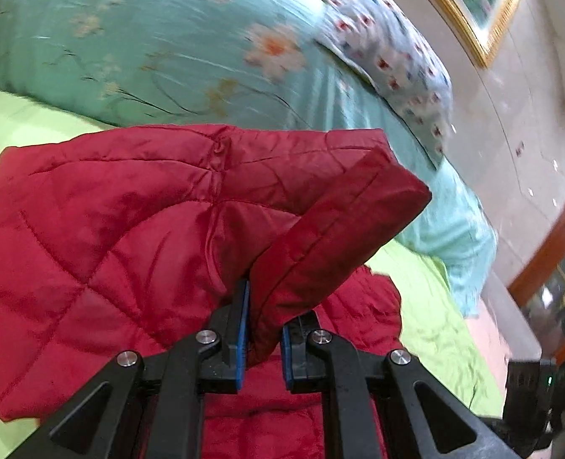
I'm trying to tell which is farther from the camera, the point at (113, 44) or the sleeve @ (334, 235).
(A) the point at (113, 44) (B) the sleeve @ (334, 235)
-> A
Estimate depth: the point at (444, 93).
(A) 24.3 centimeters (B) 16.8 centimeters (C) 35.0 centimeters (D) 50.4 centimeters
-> D
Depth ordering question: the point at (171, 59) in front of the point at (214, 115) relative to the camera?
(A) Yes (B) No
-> A
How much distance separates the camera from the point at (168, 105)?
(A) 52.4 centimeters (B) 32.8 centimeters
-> B
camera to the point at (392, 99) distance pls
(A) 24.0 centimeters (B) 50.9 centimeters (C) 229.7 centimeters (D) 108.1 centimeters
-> B
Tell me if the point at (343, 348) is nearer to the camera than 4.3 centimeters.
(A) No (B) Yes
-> A
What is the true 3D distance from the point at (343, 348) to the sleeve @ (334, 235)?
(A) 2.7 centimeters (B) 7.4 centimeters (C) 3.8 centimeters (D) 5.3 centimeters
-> C
